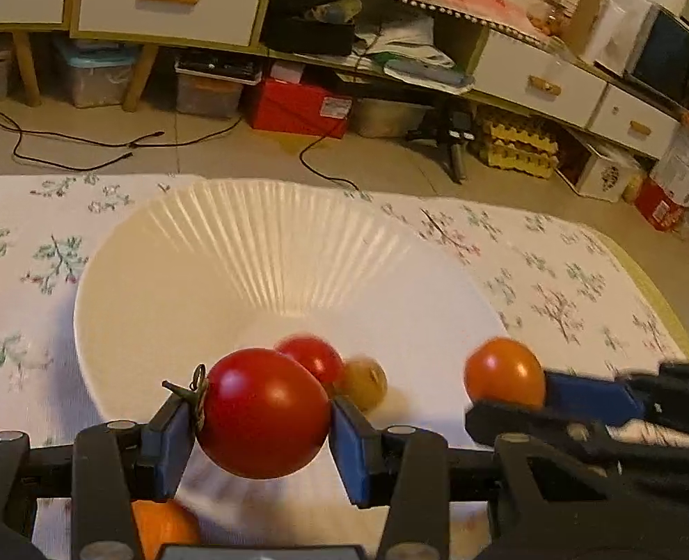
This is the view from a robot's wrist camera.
Input: From this vantage point, how far off is the spot at pixel (413, 539)? Measure in inches. Roughly is fine. Number only.
Output: 3
Input: Please determine how far apart the spot at pixel (413, 539) and the spot at pixel (97, 142) are. Measure in inches. Roughly is fine. Number only.
Output: 41
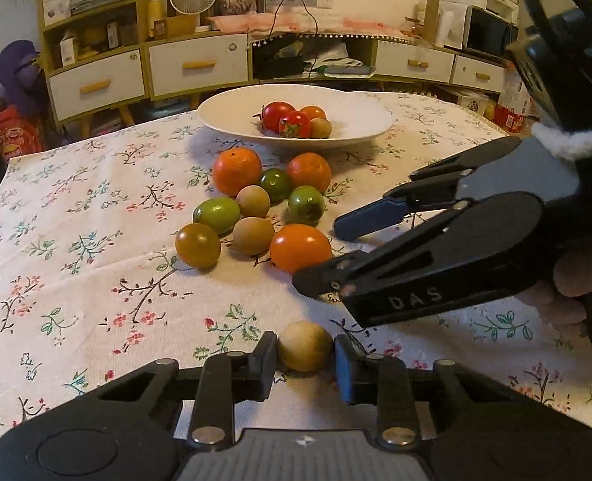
Input: From this vantage point, how far off is the spot at pixel (457, 50)? Measure in inches. Roughly is fine. Number only.
Output: 52
Input: Please determine how far apart the spot at pixel (209, 137) and the spot at pixel (175, 322) are. Measure in inches. Roughly is fine. Number only.
Output: 10
